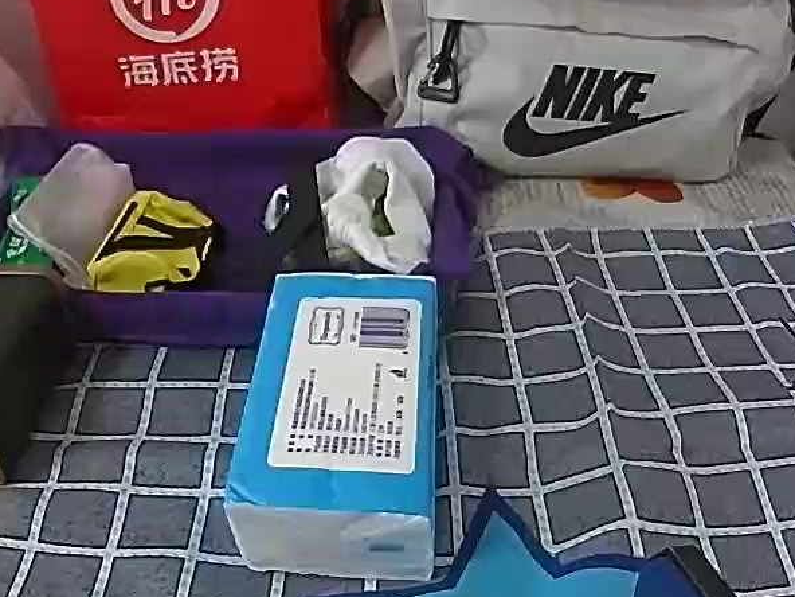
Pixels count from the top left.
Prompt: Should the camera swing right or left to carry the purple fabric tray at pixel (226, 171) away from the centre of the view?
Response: right

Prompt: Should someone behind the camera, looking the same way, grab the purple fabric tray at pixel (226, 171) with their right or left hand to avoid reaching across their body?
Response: left

